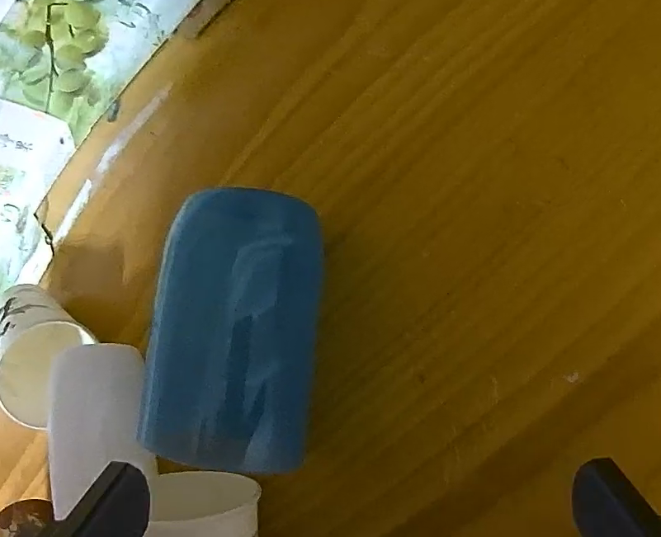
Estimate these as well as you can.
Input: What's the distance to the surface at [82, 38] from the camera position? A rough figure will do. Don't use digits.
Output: three hundred twenty-six millimetres
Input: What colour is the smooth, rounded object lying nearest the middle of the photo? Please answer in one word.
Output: Blue
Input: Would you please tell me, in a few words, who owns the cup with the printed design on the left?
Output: Sorry, the photo can't show that.
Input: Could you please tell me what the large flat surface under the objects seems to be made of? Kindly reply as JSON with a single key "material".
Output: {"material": "wood"}
